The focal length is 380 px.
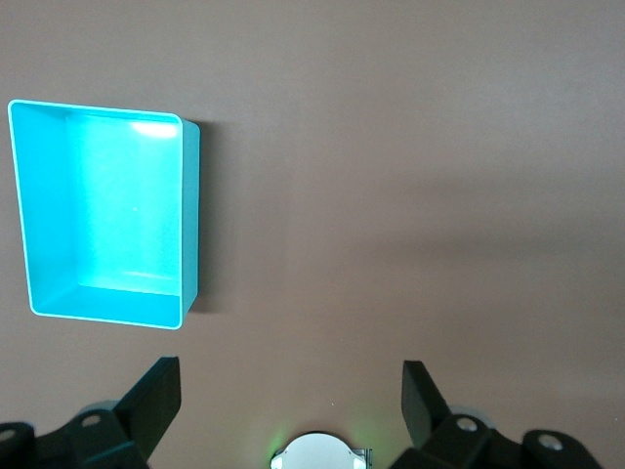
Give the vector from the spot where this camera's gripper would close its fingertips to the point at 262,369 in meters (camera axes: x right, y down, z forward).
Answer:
(-0.090, 0.185, 0.547)

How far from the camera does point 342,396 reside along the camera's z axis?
720 mm

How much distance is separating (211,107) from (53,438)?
56.7 cm

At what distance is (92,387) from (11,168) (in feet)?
1.407

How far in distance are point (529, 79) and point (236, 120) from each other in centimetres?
45.6

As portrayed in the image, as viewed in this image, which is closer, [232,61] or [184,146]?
[184,146]

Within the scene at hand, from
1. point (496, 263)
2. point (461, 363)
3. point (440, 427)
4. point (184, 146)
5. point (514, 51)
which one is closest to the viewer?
point (440, 427)

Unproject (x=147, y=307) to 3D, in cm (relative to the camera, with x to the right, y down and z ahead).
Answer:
(-28.3, 11.6, 63.7)

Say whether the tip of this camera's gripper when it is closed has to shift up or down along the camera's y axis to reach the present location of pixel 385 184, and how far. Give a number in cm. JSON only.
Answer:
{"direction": "up", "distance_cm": 15.1}

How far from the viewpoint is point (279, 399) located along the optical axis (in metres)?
0.726

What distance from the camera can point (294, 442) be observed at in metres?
0.735

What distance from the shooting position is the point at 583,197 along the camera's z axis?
2.009 ft

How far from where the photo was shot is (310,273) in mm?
661

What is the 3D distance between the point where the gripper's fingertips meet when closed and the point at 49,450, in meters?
0.089

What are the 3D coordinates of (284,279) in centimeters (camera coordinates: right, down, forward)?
(-5.4, 7.2, 66.6)

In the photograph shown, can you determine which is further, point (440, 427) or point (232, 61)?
point (232, 61)

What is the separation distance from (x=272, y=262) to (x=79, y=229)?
0.343 m

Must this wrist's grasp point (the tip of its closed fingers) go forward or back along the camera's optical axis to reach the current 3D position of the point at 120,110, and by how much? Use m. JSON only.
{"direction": "forward", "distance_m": 0.338}

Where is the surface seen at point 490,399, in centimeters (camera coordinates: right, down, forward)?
(33.1, 30.4, 71.1)

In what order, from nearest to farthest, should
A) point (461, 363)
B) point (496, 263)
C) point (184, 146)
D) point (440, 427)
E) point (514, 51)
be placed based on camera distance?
point (440, 427)
point (184, 146)
point (514, 51)
point (496, 263)
point (461, 363)

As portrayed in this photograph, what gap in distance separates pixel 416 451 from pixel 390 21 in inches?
23.91

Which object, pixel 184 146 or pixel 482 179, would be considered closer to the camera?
pixel 184 146

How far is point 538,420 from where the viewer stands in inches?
28.29

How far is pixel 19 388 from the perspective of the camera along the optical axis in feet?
2.428

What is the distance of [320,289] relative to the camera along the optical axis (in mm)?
667

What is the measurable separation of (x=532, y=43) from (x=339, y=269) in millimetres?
456

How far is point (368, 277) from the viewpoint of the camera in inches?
25.93
